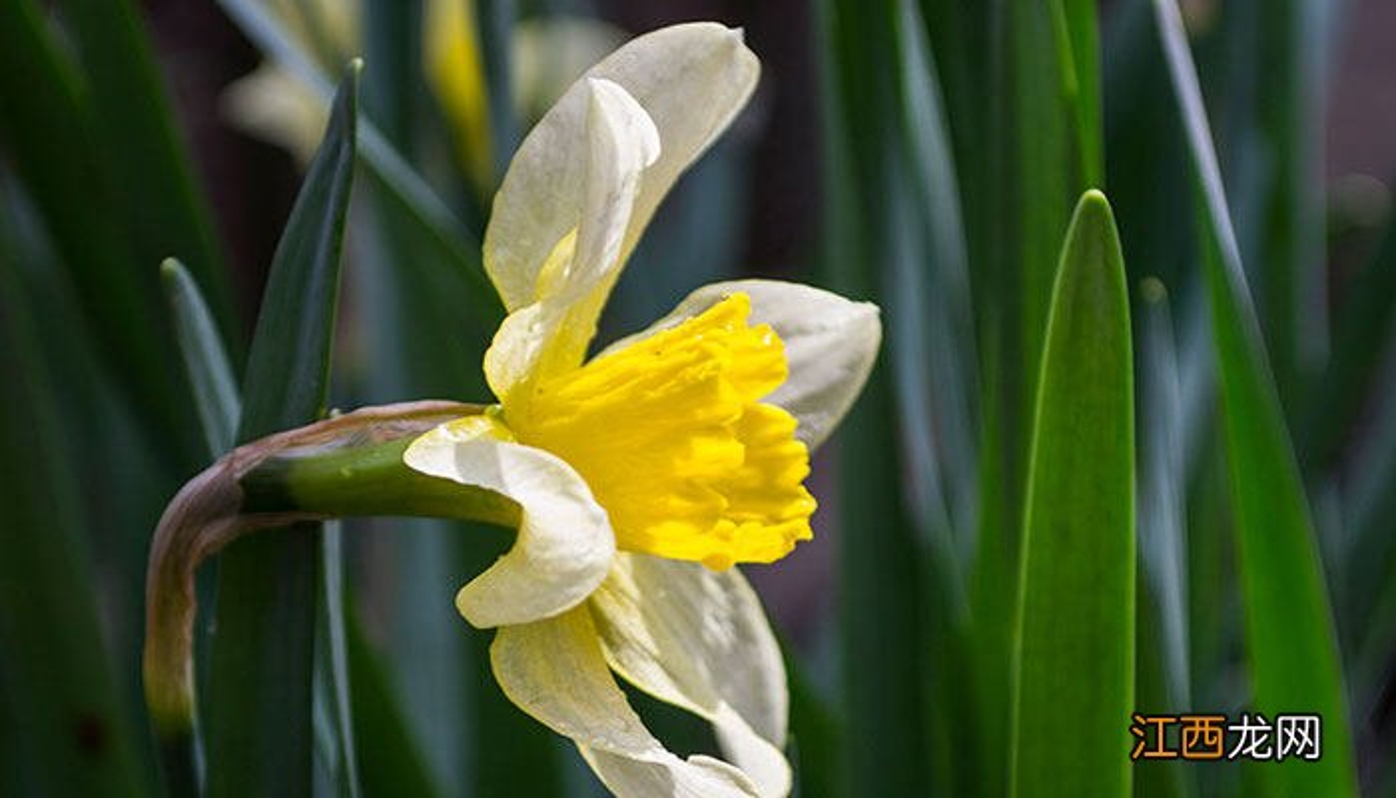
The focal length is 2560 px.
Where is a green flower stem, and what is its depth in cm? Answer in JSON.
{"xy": [280, 501], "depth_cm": 26.3}
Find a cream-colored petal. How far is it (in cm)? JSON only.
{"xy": [577, 250], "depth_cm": 26.2}
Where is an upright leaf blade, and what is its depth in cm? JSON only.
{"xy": [202, 358], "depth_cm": 30.3}
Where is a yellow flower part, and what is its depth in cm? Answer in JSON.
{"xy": [685, 441], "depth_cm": 27.7}
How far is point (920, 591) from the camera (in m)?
0.40
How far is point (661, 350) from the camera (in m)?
0.28
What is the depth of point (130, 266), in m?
0.38
